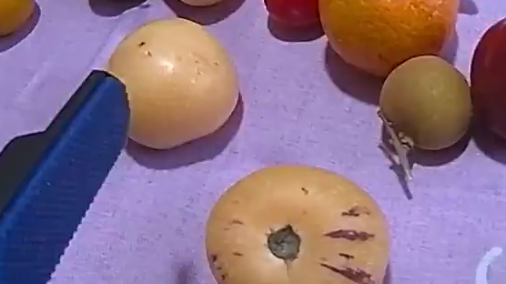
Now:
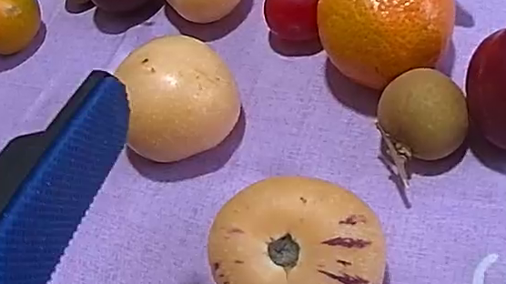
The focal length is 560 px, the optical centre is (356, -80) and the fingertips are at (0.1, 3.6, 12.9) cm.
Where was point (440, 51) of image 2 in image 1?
[445, 38]
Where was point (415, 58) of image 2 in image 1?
[419, 45]
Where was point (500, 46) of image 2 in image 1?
out of view
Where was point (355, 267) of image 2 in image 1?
[358, 260]
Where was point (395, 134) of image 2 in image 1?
[398, 123]
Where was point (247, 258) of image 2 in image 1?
[247, 250]
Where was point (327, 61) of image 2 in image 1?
[327, 47]
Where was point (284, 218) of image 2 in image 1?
[286, 209]
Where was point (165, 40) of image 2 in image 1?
[162, 23]
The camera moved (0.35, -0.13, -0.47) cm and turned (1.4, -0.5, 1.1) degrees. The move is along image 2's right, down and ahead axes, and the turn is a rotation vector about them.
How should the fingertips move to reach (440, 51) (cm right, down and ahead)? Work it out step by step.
Match in image 1: (445, 38)
Lens distortion: small
Corrected for the turn = (445, 38) rotated by (-1.4, 0.5, -1.1) degrees = (453, 51)
Shift in x = 453 - 440 = 13 px
Pixels from centre = 453 - 356 = 97 px
Depth = (focal length * move right - pixels from centre * move ahead) / shift = (560 * 0.35 - 97 * (-0.47)) / 13 = (196 - (-45.59)) / 13 = 241.59 / 13 = 18.6 cm
Right of the camera ~ 2.9 cm
Down from the camera ~ 4.5 cm
From the fingertips = (right, down, depth) - fingertips = (2.9, 4.5, 18.6) - (0.1, 3.6, 12.9) = (2.8, 0.9, 5.7) cm
Between the fingers? no
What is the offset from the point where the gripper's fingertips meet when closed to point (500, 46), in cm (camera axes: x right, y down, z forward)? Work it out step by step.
Match in image 1: out of view, so can't triangulate
Depth ~ 15.9 cm
Right of the camera ~ 4.3 cm
Down from the camera ~ 3.7 cm
From the fingertips = (right, down, depth) - fingertips = (4.3, 3.7, 15.9) - (0.1, 3.6, 12.9) = (4.2, 0.1, 3.0) cm
Between the fingers? no
